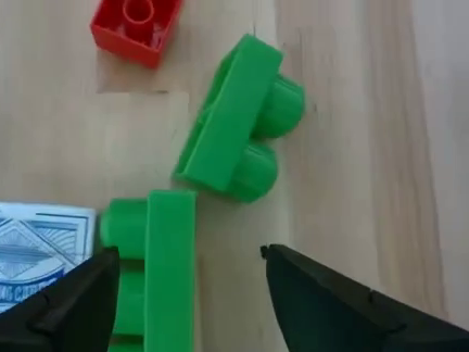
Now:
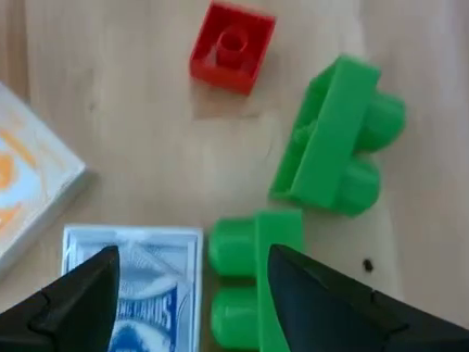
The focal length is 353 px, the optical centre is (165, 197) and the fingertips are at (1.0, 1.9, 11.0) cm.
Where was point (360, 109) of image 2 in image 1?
[261, 91]
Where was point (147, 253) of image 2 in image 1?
[31, 233]
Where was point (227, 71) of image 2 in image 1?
[132, 41]
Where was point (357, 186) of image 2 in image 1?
[255, 171]
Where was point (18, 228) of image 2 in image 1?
out of view
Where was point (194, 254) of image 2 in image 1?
[84, 235]
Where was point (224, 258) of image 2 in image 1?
[114, 241]
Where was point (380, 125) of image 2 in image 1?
[280, 110]
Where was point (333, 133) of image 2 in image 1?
[232, 113]
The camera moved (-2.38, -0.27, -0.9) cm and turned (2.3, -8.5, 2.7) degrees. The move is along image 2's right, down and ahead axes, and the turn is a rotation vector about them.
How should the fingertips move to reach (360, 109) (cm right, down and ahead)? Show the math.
Same point in image 1: (261, 91)
Lens distortion: small
Corrected for the turn = (261, 91) rotated by (-2.3, 8.5, -2.7) degrees = (313, 95)
Disparity in x = 313 - 360 = -47 px
Pixels from centre = 313 - 165 = 148 px
Depth = (focal length * move right - pixels from centre * move ahead) / disparity = (353 * (-2.38) - 148 * (-0.9)) / (-47) = (-840.14 - (-133.2)) / (-47) = -706.94 / (-47) = 15.0 cm
Right of the camera = (x - centre x) * depth / focal length = (360 - 165) * 15.0 / 353 = 8.3 cm
Down from the camera = (y - centre y) * depth / focal length = (109 - 197) * 15.0 / 353 = -3.7 cm
From the fingertips = (right, down, depth) - fingertips = (8.3, -3.7, 15.0) - (1.0, 1.9, 11.0) = (7.3, -5.6, 4.0) cm
Between the fingers? no
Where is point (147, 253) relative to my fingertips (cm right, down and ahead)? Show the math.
Same point in image 1: (31, 233)
Lens distortion: small
Corrected for the turn = (31, 233) rotated by (-2.3, 8.5, -2.7) degrees = (90, 250)
Disparity in x = 90 - 147 = -57 px
Pixels from centre = 90 - 165 = -75 px
Depth = (focal length * move right - pixels from centre * move ahead) / disparity = (353 * (-2.38) - (-75) * (-0.9)) / (-57) = (-840.14 - 67.5) / (-57) = -907.64 / (-57) = 15.9 cm
Right of the camera = (x - centre x) * depth / focal length = (147 - 165) * 15.9 / 353 = -0.8 cm
Down from the camera = (y - centre y) * depth / focal length = (253 - 197) * 15.9 / 353 = 2.5 cm
From the fingertips = (right, down, depth) - fingertips = (-0.8, 2.5, 15.9) - (1.0, 1.9, 11.0) = (-1.8, 0.6, 4.9) cm
Between the fingers? no
